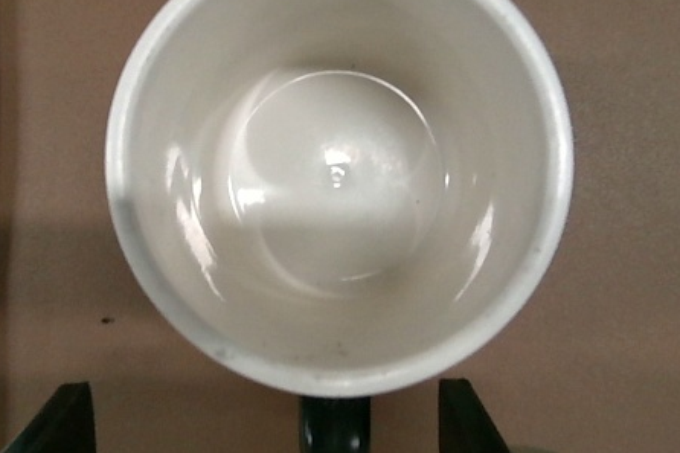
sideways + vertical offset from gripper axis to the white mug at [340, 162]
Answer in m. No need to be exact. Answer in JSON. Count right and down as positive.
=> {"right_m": 0.02, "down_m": -0.06}
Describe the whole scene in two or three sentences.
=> The camera looks down into an empty mug with a glossy white inside and a dark handle pointing toward the bottom of the photo. It is on a plain brown surface with a small dark speck to the left. Two dark gripper fingers show at the bottom edge, one on each side of the handle.
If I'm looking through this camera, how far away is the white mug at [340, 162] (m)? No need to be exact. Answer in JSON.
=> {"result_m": 0.20}
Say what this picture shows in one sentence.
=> A mug with a white inside and a dark handle is seen from above on a brown surface, between two dark gripper fingers.
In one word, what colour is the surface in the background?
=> Brown
